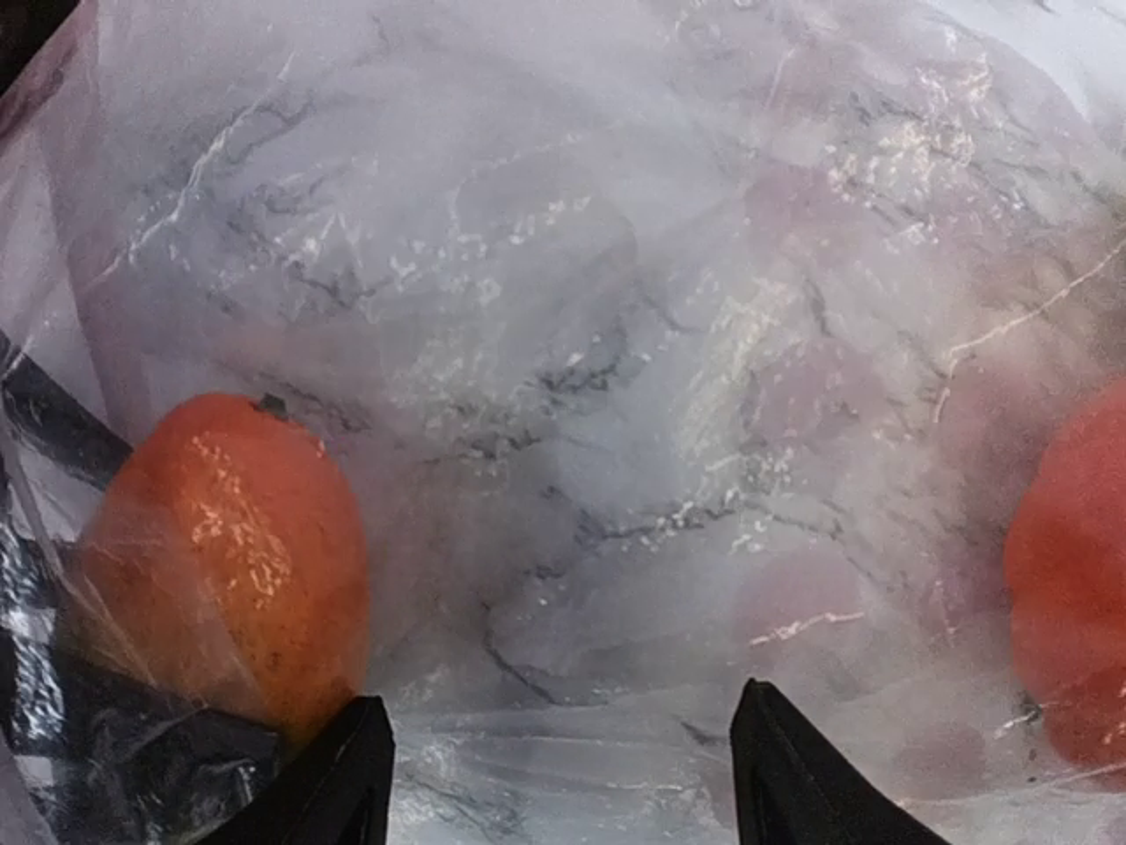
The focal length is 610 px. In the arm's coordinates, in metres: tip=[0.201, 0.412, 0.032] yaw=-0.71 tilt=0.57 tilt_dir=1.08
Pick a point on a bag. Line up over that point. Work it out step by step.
Bag: pixel (687, 321)
Where the gripper would land: (575, 681)
Offset right in the image ≈ 0.022 m
Offset up in the image ≈ 0.072 m
Image right, in the arm's axes = (cos(yaw), sin(yaw)) = (cos(-0.71), sin(-0.71)) = (0.758, -0.652)
Image up, in the arm's axes = (-sin(yaw), cos(yaw)) = (0.652, 0.758)
Move = offset right × image right + offset up × image up = 0.022 × (0.758, -0.652) + 0.072 × (0.652, 0.758) = (0.064, 0.040) m
New position = tip + move = (0.201, 0.412) + (0.064, 0.040) = (0.265, 0.452) m
Length of the move = √(0.064² + 0.040²) = 0.075 m
Lined up before moving (within 0.02 m)? 0.075 ≥ 0.02, so no
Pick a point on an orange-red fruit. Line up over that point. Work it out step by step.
Orange-red fruit: pixel (278, 646)
Where the gripper would land: (575, 681)
Offset right in the image ≈ -0.041 m
Offset up in the image ≈ 0.016 m
Image right, in the arm's axes = (cos(yaw), sin(yaw)) = (cos(-0.71), sin(-0.71)) = (0.758, -0.652)
Image up, in the arm's axes = (-sin(yaw), cos(yaw)) = (0.652, 0.758)
Move = offset right × image right + offset up × image up = -0.041 × (0.758, -0.652) + 0.016 × (0.652, 0.758) = (-0.021, 0.039) m
New position = tip + move = (0.201, 0.412) + (-0.021, 0.039) = (0.180, 0.451) m
Length of the move = √((-0.021)² + 0.039²) = 0.044 m
Lined up before moving (within 0.02 m)? 0.044 ≥ 0.02, so no
